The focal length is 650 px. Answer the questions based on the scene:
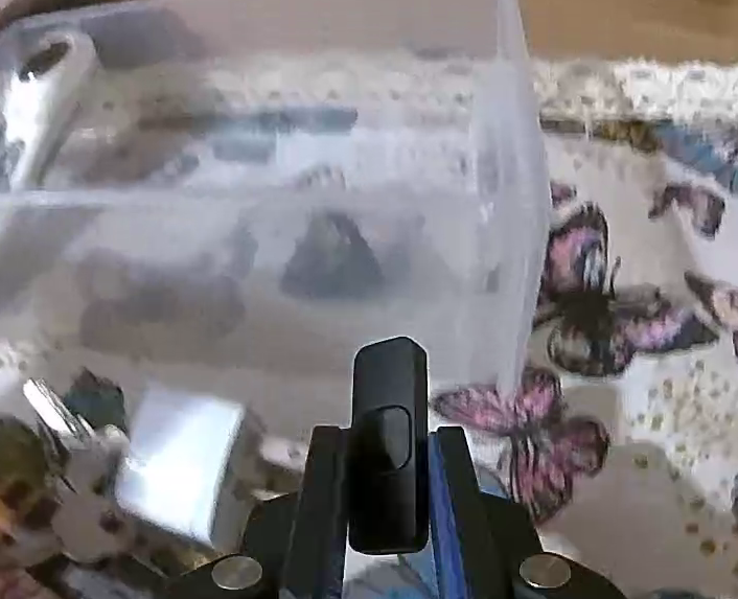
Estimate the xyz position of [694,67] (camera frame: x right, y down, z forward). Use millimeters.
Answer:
(172, -123, 295)

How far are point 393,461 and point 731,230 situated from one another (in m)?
0.198

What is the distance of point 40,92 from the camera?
0.254 metres

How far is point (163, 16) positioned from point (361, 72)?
10.7 centimetres

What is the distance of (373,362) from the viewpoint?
0.132 meters

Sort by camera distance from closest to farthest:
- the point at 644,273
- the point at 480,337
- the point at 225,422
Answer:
the point at 225,422, the point at 480,337, the point at 644,273

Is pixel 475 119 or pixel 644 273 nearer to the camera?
pixel 644 273

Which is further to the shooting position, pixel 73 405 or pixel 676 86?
pixel 676 86

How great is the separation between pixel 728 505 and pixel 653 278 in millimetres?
95

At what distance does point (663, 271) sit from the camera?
224mm

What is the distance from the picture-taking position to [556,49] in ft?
1.225

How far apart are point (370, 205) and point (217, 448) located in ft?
0.225

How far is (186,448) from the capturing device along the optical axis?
15.2 centimetres

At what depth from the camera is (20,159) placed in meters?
0.250

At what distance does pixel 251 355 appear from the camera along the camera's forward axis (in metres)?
0.204

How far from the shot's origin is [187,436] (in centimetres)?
15.3

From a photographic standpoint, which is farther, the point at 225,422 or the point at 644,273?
the point at 644,273

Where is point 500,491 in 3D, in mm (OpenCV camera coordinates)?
(36, 54, 172)

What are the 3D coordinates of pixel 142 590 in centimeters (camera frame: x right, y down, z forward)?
(-6.0, 7.6, 15.0)

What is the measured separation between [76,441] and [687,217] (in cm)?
24.6

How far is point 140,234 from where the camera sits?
0.166 metres

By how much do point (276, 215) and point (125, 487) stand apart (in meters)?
0.079

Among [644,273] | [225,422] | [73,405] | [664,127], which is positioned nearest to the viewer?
[225,422]
